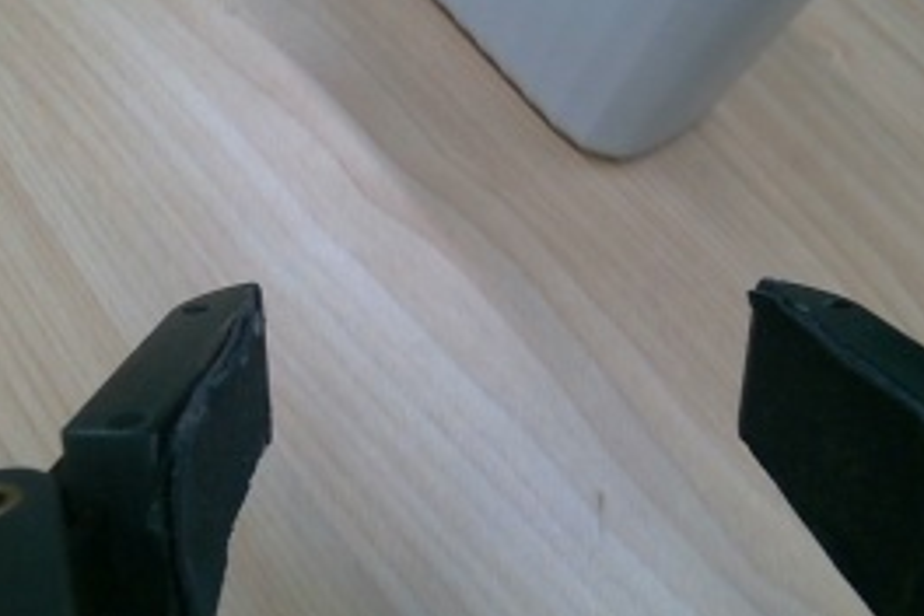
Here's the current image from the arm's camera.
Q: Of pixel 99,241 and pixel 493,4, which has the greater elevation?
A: Pixel 493,4
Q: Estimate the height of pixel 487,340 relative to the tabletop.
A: 0.0 centimetres
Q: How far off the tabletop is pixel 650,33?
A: 5.1 centimetres
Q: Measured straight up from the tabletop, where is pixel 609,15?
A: 4.7 centimetres
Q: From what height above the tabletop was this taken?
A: 16.6 centimetres
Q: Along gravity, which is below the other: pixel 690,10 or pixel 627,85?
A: Pixel 627,85
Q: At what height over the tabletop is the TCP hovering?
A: 7.0 centimetres
